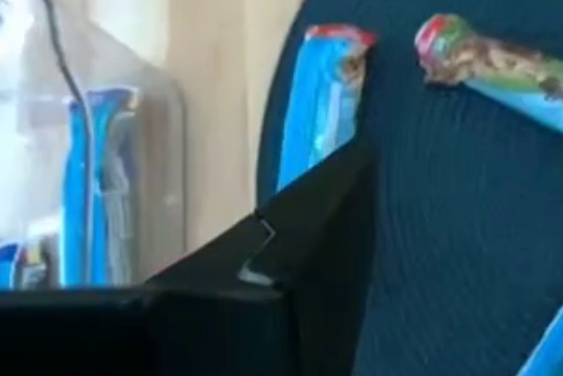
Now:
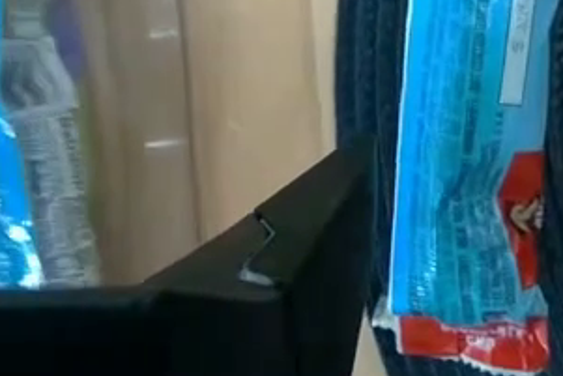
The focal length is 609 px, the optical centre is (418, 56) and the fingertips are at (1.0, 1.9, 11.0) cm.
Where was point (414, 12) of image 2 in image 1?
[286, 138]
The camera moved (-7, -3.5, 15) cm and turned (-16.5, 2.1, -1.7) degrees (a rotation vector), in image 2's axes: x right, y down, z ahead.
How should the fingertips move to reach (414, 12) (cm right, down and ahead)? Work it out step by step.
Match in image 1: (286, 138)
Lens distortion: small
Without the rotation = (286, 138) rotated by (16.5, -2.1, 1.7) degrees = (262, -43)
Disparity in x = 262 - 414 = -152 px
Pixels from centre = 262 - 418 = -156 px
Depth = (focal length * move right - pixels from centre * move ahead) / disparity = (609 * (-7) - (-156) * 15) / (-152) = (-4263 - (-2340)) / (-152) = -1923 / (-152) = 12.7 cm
Right of the camera = (x - centre x) * depth / focal length = (414 - 418) * 12.7 / 609 = -0.1 cm
Down from the camera = (y - centre y) * depth / focal length = (12 - 56) * 12.7 / 609 = -0.9 cm
Offset = (right, down, depth) - fingertips = (-0.1, -0.9, 12.7) - (1.0, 1.9, 11.0) = (-1.1, -2.8, 1.7) cm
If I closed now, would that point be between the fingertips? no
